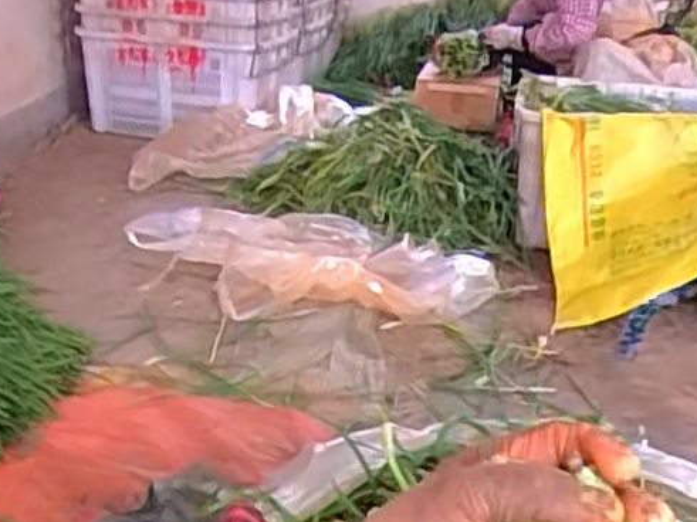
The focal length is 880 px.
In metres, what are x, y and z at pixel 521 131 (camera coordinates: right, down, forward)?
(0.397, -0.298, 2.048)

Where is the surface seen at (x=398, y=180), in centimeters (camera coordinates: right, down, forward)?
(12.2, -19.7, 218.0)

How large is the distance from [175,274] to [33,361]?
547mm

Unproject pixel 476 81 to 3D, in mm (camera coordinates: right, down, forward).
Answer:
(382, -539, 2670)

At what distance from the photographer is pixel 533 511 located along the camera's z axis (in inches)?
12.80

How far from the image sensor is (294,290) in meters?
1.793

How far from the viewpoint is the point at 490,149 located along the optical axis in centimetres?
218.8

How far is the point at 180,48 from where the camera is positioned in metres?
2.660

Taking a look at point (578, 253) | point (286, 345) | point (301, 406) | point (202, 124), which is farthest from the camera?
point (202, 124)

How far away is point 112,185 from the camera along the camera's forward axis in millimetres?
2395

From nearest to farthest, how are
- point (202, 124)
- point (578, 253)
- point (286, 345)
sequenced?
point (286, 345) < point (578, 253) < point (202, 124)

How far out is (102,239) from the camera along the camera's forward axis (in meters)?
2.116

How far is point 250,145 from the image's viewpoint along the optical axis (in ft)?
8.743

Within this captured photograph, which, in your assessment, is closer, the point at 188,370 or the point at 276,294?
the point at 188,370

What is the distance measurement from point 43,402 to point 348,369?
1.764 ft

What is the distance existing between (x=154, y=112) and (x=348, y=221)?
1054mm

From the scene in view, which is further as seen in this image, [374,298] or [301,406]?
[374,298]

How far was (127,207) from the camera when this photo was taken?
223.5 cm

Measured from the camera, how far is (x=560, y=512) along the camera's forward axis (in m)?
0.325

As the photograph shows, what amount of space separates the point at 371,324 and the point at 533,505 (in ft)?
4.839

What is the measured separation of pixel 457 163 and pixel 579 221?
1.120ft

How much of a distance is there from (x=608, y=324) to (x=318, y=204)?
0.732 m

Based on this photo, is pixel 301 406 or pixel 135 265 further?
pixel 135 265
